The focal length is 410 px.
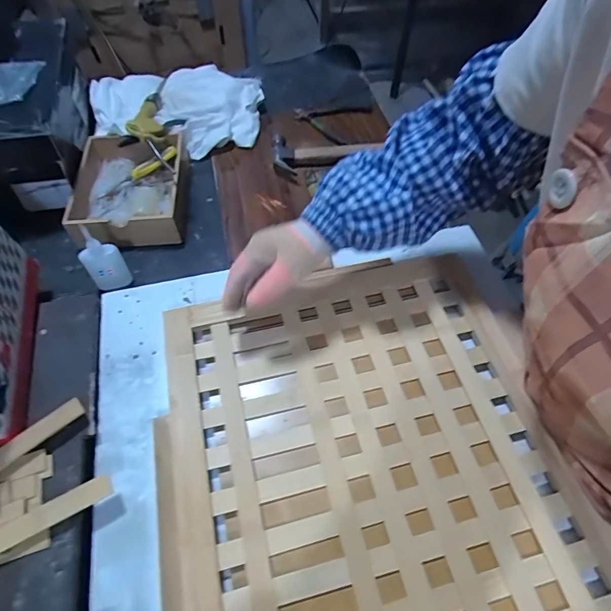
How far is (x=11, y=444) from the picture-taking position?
40.6 centimetres

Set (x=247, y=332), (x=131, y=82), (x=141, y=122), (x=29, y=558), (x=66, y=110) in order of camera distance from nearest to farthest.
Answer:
(x=29, y=558) < (x=247, y=332) < (x=141, y=122) < (x=66, y=110) < (x=131, y=82)

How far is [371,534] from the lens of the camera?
1.253 feet

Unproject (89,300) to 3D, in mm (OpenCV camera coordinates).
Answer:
(-275, -7, 521)

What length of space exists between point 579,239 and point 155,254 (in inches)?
20.90

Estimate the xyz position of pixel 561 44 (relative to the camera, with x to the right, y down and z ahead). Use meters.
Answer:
(0.168, -0.171, 0.269)

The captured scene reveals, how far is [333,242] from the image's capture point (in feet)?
1.375

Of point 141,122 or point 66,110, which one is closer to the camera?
point 141,122

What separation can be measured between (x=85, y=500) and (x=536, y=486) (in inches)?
17.32

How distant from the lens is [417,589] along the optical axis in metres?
0.360

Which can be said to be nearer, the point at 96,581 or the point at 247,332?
the point at 96,581

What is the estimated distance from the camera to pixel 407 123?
434mm

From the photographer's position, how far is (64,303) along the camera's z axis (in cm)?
51.8

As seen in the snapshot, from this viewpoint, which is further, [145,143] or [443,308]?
[145,143]

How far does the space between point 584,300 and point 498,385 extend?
24.6cm

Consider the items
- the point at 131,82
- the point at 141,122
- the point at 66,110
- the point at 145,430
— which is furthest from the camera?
the point at 131,82

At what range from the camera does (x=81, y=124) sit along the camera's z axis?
0.740 metres

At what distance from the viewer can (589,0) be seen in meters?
0.229

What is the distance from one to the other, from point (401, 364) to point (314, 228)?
0.190 m

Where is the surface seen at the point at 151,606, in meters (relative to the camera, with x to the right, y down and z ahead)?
(-0.139, 0.271, 0.368)

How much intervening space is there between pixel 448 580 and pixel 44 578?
35.7 cm

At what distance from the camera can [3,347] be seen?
1.369ft

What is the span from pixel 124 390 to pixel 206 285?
0.555 ft
